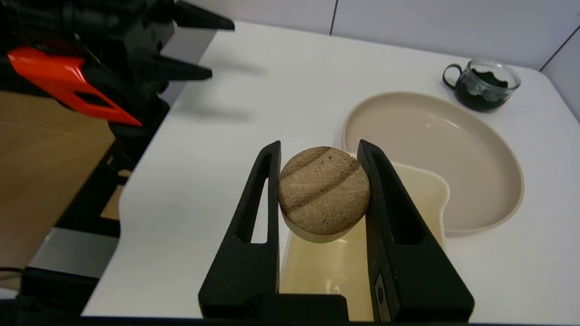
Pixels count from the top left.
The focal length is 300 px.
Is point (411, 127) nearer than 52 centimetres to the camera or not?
Yes
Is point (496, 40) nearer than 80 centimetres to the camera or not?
Yes
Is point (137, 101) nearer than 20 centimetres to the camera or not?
No
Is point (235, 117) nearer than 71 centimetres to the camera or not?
Yes
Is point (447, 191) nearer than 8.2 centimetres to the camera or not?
No
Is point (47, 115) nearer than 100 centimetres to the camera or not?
No
